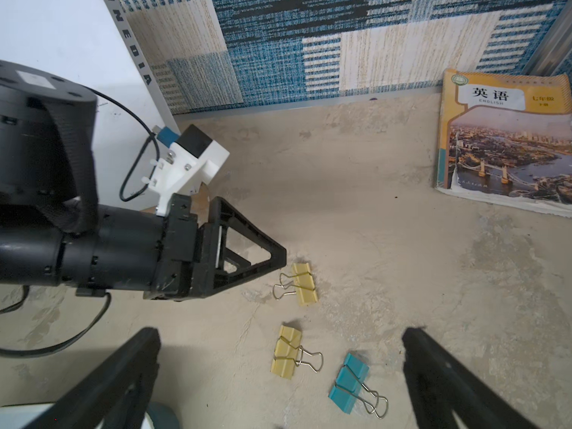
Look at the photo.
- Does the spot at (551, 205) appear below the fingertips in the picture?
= no
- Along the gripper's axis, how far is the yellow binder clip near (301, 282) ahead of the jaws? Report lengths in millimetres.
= 215
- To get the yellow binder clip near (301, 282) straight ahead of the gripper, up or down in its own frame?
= down
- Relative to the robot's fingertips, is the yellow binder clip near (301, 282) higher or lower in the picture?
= higher
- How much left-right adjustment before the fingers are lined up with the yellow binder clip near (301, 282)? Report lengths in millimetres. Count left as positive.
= -27
